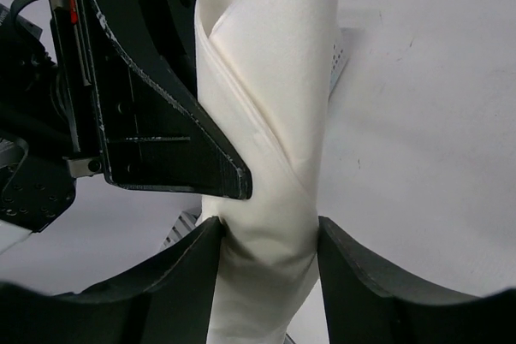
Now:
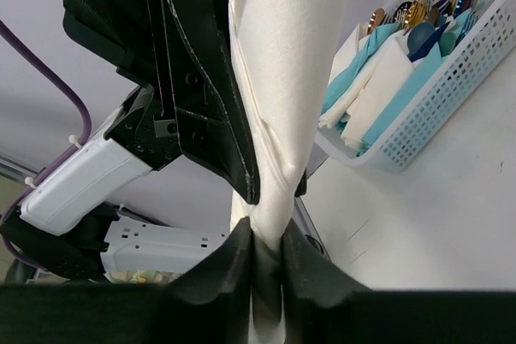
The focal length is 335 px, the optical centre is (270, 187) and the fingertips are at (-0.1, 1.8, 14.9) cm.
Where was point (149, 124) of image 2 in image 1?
[23, 182]
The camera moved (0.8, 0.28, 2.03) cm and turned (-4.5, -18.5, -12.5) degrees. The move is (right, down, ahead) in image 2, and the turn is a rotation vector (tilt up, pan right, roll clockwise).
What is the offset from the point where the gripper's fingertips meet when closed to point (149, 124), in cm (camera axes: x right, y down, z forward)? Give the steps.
Same point in image 1: (23, 182)
Lens distortion: too large to triangulate
Depth ≈ 27.2 cm
Right of the camera = (x - centre x) · depth / focal length = (149 - 270) · 27.2 / 335 = -9.8 cm
Down from the camera = (y - centre y) · depth / focal length = (124 - 187) · 27.2 / 335 = -5.1 cm
Offset = (right, down, depth) - fingertips = (-9.8, -5.1, 27.2) - (-0.1, 1.8, 14.9) = (-9.7, -6.9, 12.3) cm
Is that point where the fingertips would close? no
